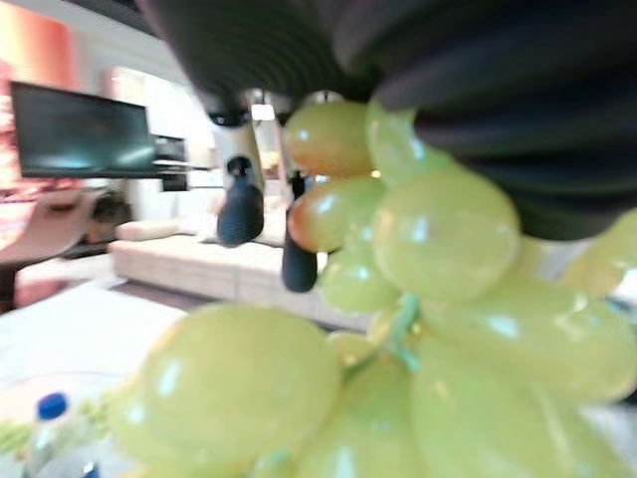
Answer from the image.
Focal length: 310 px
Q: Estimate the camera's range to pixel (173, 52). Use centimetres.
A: Around 7 centimetres.
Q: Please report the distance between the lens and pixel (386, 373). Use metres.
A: Around 0.07 metres.
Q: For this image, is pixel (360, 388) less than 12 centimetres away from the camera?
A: Yes.
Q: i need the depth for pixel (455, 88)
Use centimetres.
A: Around 5 centimetres.
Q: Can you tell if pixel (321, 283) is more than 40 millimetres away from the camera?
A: Yes.
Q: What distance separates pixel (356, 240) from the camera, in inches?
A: Around 3 inches.
